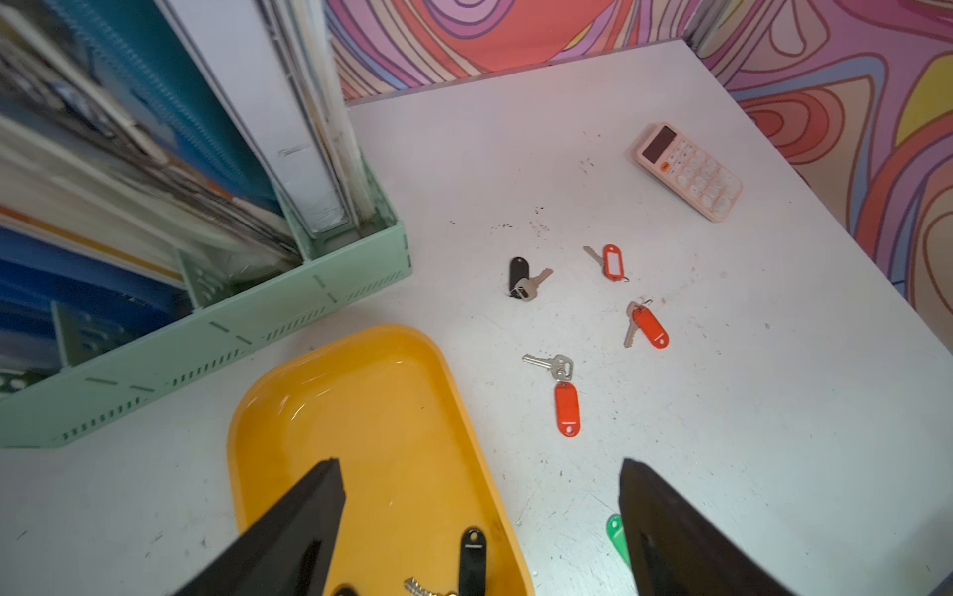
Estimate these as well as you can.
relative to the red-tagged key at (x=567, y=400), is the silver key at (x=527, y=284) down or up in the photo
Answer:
up
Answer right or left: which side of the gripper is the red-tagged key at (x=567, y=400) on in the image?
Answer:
right
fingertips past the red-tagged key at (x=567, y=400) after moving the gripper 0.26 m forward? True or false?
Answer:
True.
